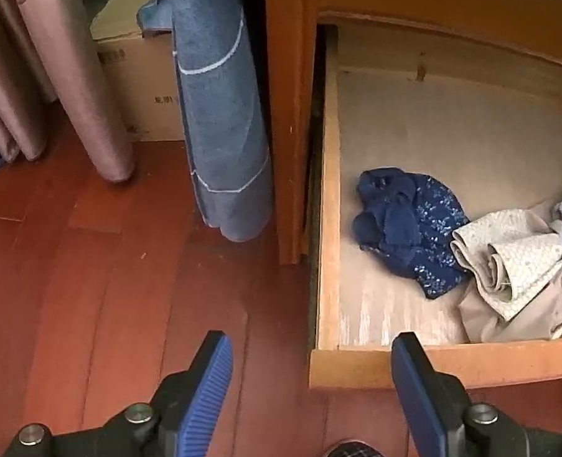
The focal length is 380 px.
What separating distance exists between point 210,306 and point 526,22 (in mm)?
495

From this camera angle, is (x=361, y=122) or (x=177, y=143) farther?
(x=177, y=143)

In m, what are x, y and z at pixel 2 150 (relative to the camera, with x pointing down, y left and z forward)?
(-0.154, 0.556, 0.600)

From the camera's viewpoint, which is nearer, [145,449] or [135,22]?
[145,449]

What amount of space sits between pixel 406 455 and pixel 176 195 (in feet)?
1.721

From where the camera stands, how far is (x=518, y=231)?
0.878 ft

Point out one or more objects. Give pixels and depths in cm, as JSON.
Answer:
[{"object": "wooden floor", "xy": [68, 280], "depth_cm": 55.0}]

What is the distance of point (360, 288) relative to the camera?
0.884 feet

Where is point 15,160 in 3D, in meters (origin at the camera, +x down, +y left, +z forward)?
(-0.146, 0.572, 0.666)

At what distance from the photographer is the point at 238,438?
0.450 metres

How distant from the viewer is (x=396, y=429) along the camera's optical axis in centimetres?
44.5

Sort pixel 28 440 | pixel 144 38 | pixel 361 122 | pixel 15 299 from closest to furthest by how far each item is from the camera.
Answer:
pixel 28 440, pixel 361 122, pixel 144 38, pixel 15 299

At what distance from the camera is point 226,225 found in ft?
1.165

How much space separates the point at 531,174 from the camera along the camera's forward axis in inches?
12.23

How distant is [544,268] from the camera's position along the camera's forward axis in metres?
0.214

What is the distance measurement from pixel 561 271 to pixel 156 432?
0.276 metres

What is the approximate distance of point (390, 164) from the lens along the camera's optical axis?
1.030ft

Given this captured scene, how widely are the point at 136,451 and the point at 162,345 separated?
481 mm
